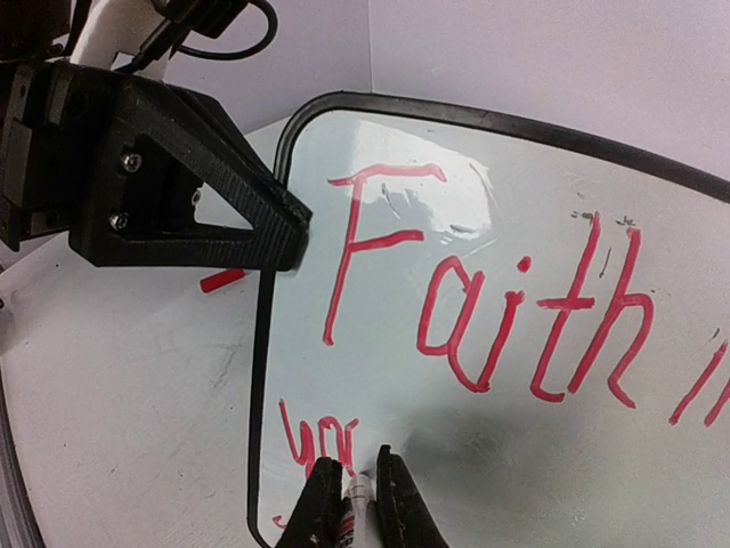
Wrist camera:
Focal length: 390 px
Relative to the camera, the red cap seen at <221, 280> sits at a depth of 351 mm.
The real-world distance between the white marker seen at <358, 500> and the red cap seen at <221, 280> is approximately 299 mm.
The board seen at <479, 458> appears at a camera distance of 108 mm.
From the look of it, the white marker seen at <358, 500> is 84 mm from the camera.
The range from the camera to pixel <403, 446> is 118 mm.
Of the two, pixel <108, 475> and pixel <55, 148>, the farther is pixel <108, 475>.
From the viewpoint of this photo, pixel <658, 305> is 81 mm away.
